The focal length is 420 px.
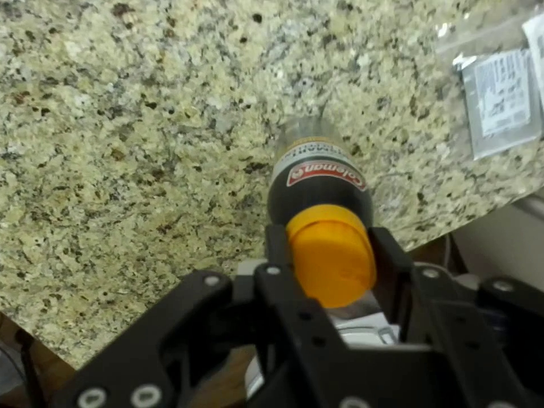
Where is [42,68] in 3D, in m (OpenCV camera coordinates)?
(-0.162, -0.096, 0.289)

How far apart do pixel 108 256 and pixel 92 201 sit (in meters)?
0.057

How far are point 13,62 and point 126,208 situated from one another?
5.27 inches

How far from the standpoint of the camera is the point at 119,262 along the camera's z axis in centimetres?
37.6

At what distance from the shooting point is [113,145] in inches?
12.65

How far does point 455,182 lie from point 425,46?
0.413 feet

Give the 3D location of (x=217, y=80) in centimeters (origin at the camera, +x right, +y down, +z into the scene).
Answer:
(-4.0, -9.1, 30.5)

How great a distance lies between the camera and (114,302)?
0.399 m

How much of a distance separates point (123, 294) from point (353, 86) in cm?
28.0

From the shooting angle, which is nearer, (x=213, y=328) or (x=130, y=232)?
(x=213, y=328)

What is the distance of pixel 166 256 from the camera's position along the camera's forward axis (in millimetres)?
378

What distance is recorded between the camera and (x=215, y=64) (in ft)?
0.982

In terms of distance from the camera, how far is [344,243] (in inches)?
5.82

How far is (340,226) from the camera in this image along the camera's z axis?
152 millimetres

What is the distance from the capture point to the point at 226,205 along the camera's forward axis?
357mm

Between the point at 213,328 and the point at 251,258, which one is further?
the point at 251,258

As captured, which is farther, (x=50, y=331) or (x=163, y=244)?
(x=50, y=331)
